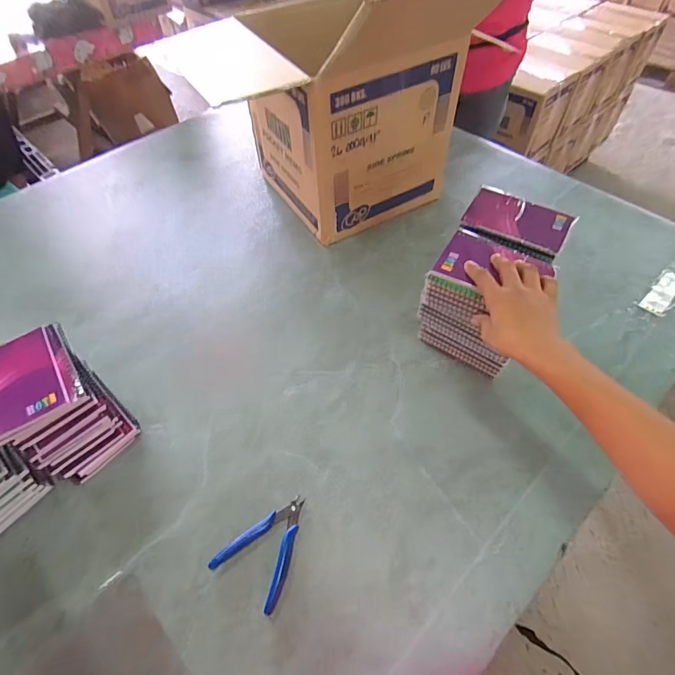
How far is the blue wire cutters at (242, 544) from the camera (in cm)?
46.9
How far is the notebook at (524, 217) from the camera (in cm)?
53.9
